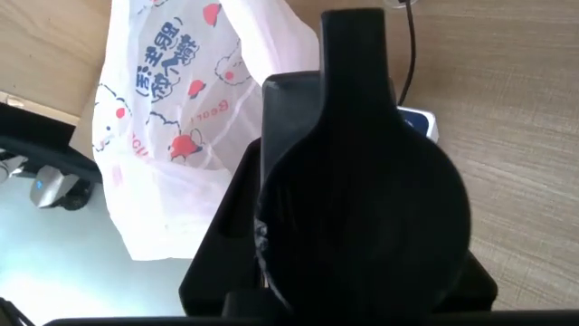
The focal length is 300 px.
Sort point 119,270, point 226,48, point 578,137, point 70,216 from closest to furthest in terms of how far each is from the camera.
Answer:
point 578,137 < point 226,48 < point 119,270 < point 70,216

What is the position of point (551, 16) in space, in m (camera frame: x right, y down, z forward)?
(0.263, -0.147, 0.295)

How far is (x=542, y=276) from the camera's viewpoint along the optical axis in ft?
0.82

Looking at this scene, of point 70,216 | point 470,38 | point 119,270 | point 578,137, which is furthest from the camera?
point 70,216

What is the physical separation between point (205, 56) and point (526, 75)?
14.77 inches

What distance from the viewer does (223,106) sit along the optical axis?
1.490 feet

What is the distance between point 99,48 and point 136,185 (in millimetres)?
478

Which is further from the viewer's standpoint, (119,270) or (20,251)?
(20,251)

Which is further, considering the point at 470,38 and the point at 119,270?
the point at 119,270

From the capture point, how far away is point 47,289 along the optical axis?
1.54m

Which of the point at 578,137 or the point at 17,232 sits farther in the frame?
the point at 17,232

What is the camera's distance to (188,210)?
35.8cm

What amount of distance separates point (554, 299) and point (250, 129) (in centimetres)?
37.0

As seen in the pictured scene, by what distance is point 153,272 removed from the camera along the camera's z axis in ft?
4.19

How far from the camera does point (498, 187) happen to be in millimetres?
279

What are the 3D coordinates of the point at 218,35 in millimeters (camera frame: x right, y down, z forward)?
(-96, -173, 401)

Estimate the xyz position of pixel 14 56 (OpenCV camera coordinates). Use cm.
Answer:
(-51.4, -19.8, 54.5)

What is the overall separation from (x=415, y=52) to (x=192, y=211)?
32.6 centimetres

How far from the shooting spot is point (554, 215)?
0.841 feet

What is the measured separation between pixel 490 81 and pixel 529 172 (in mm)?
100

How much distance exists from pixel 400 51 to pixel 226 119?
25.6 centimetres

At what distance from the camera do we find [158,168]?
368mm

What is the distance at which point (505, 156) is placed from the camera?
0.28 m
